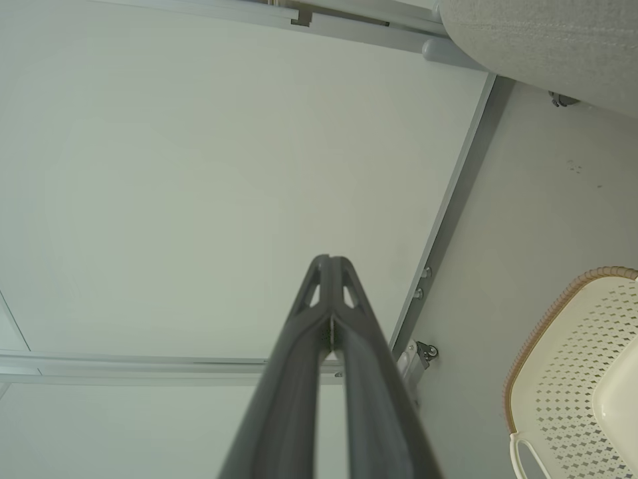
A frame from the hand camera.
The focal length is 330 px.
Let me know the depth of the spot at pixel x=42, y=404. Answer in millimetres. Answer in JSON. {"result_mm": 892}
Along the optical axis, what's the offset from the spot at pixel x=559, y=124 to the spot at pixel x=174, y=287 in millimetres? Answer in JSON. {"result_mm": 314}
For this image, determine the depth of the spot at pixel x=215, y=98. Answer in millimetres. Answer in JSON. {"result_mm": 667}
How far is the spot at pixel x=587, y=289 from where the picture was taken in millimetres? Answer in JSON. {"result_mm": 366}
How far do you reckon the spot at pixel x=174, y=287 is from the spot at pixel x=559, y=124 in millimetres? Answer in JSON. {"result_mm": 971}
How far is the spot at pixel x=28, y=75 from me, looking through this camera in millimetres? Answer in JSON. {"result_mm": 616}
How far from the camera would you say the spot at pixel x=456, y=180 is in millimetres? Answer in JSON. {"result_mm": 794}
